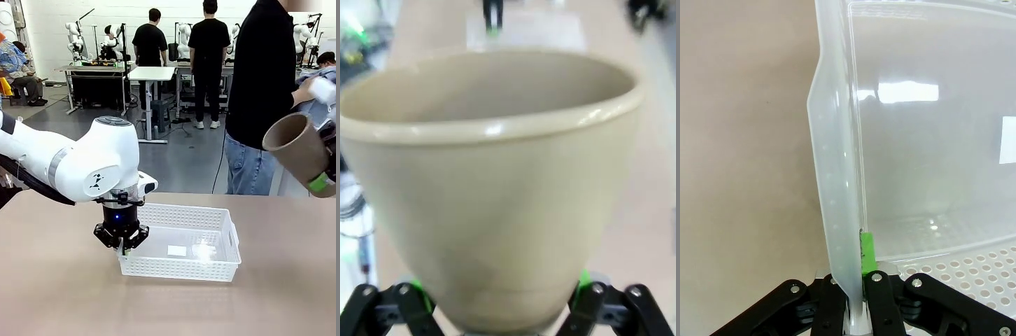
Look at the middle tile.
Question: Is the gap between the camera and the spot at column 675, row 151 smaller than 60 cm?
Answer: No

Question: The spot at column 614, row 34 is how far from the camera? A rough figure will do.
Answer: 54 cm

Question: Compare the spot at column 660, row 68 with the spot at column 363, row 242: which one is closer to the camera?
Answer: The spot at column 363, row 242

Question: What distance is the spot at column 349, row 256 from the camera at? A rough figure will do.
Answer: 51 cm

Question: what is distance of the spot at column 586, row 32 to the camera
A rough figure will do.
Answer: 53 cm

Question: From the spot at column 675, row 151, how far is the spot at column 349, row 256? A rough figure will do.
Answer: 183 cm

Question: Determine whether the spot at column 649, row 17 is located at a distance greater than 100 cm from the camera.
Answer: Yes

